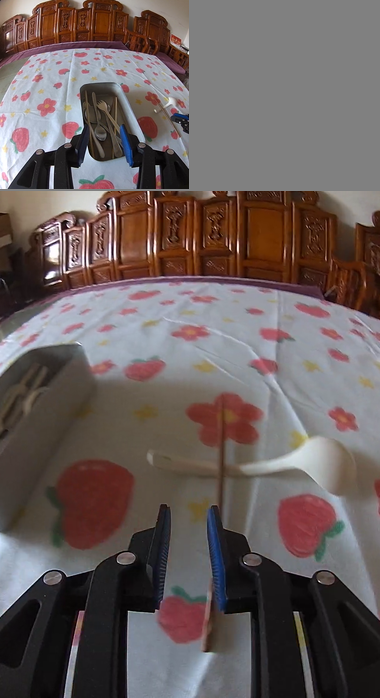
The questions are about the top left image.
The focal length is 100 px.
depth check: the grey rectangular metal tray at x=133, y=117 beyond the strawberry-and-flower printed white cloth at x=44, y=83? Nope.
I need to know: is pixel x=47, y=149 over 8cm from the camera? Yep.
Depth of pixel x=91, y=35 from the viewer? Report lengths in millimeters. 1102
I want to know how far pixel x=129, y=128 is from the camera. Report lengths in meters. 0.243
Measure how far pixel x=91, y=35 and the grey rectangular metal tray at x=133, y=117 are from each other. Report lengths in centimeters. 121.4
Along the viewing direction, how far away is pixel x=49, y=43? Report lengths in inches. 42.8
